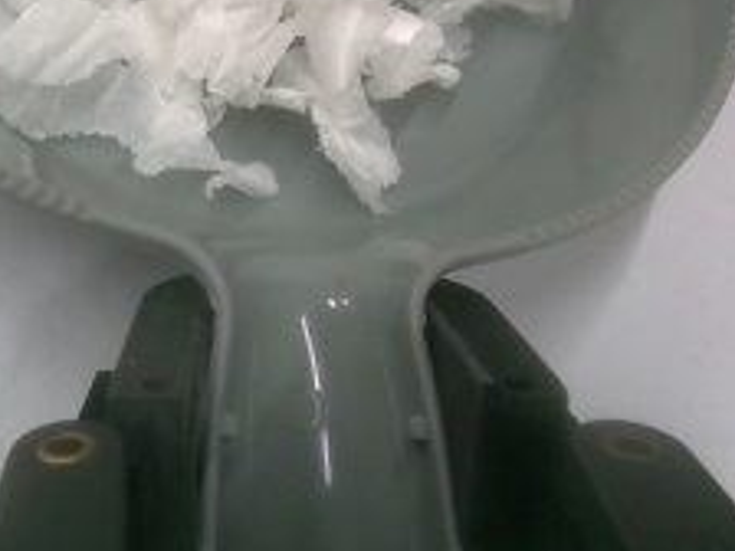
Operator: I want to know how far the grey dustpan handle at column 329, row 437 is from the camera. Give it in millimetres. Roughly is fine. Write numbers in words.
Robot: Eighty millimetres.
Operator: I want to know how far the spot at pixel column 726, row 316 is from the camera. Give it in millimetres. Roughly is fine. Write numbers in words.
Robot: One hundred fifty-five millimetres.
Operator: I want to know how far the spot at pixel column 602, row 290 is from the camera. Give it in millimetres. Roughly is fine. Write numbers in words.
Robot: One hundred forty-eight millimetres.
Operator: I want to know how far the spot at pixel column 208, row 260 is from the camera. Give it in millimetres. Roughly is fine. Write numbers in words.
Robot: Ninety millimetres.
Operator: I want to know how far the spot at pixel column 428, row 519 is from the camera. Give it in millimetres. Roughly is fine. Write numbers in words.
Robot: Seventy-six millimetres.
